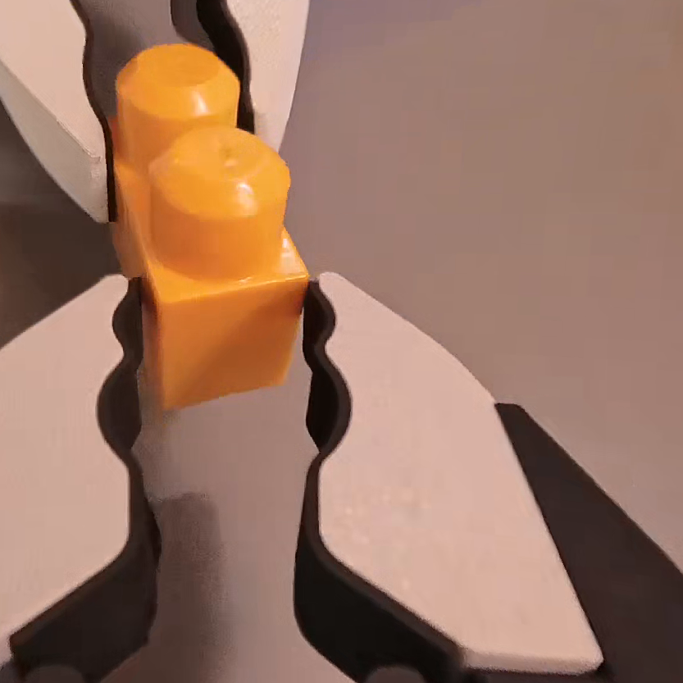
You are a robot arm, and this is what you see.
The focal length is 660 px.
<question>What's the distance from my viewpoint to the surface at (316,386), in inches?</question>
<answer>4.2 inches</answer>
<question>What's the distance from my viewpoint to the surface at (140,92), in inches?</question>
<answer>5.2 inches</answer>
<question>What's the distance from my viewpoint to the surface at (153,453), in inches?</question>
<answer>7.4 inches</answer>
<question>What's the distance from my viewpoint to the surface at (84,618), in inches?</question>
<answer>2.6 inches</answer>
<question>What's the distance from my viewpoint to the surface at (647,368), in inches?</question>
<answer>9.7 inches</answer>
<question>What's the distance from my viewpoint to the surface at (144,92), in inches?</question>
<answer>5.2 inches</answer>
